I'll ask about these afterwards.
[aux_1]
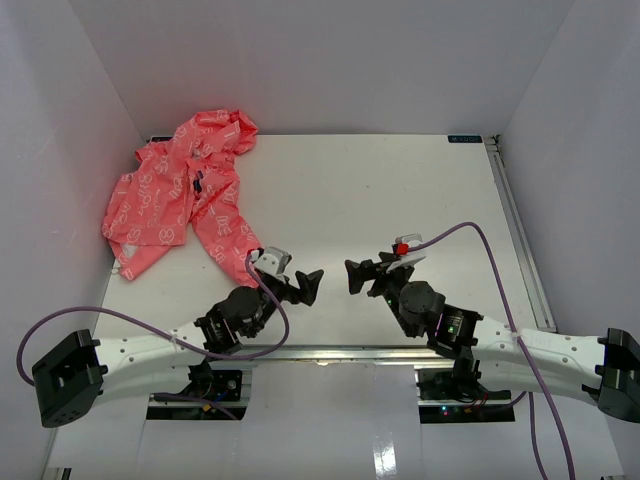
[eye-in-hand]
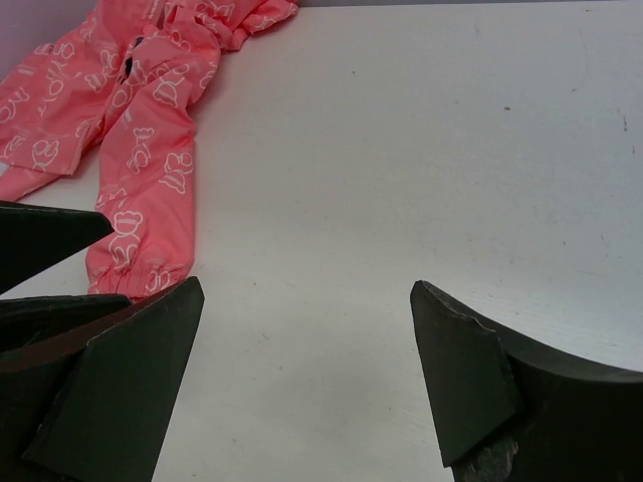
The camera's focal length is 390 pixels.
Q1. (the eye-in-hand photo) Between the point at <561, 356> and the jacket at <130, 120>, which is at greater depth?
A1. the jacket at <130, 120>

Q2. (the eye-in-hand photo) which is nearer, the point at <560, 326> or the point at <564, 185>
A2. the point at <560, 326>

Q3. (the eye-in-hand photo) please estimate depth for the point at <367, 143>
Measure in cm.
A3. 45.4 centimetres

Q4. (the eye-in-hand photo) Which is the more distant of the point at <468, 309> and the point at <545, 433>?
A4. the point at <468, 309>

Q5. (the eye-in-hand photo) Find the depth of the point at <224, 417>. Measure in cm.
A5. 32.4 centimetres

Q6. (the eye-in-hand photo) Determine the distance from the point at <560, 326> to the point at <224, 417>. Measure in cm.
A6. 27.9 centimetres

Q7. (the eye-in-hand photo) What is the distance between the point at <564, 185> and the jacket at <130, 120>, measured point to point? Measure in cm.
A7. 49.8 centimetres

